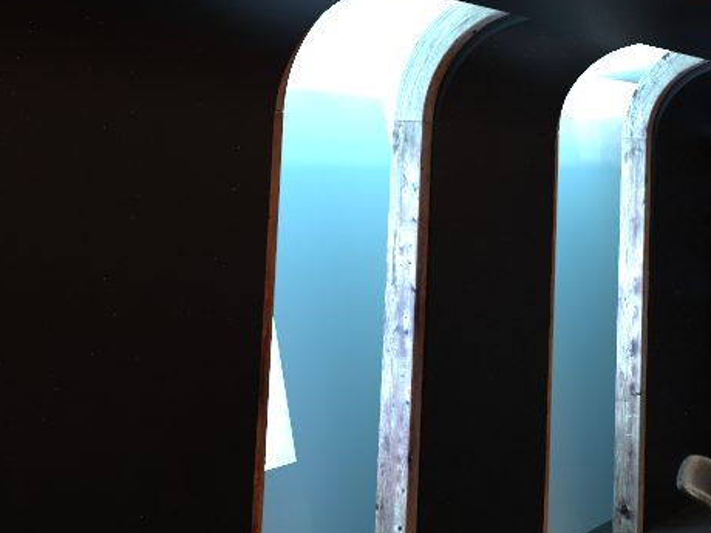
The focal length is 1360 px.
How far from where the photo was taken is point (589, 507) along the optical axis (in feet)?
35.0

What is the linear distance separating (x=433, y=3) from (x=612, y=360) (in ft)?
14.0

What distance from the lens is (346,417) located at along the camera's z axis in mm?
8151

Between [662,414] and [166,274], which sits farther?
[662,414]

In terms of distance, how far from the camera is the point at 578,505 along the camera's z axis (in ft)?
34.5

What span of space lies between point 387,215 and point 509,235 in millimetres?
1193

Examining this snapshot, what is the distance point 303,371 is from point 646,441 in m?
3.32

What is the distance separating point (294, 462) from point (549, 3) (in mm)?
2850

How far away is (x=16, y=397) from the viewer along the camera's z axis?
476 cm

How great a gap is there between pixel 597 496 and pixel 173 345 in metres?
6.08

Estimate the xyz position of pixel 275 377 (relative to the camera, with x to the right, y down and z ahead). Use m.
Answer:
(-0.44, 0.59, 7.71)

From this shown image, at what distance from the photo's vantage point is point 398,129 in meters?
7.13

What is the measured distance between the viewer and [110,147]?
16.4 ft

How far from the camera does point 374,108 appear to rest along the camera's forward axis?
9.06 meters

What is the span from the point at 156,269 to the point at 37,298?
0.63 m

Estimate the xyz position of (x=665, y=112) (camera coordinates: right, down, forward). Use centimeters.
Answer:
(225, -112, 993)

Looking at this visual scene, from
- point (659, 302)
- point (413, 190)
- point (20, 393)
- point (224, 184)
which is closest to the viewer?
point (20, 393)

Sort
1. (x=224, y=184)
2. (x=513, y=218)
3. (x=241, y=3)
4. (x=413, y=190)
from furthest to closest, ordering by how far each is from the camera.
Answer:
(x=513, y=218)
(x=413, y=190)
(x=224, y=184)
(x=241, y=3)

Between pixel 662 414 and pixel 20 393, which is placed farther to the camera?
pixel 662 414

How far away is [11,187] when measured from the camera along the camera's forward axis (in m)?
4.61

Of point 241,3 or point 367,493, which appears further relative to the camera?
point 367,493

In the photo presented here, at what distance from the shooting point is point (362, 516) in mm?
8119

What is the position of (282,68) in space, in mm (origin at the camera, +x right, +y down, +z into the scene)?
(-313, -841, 5810)
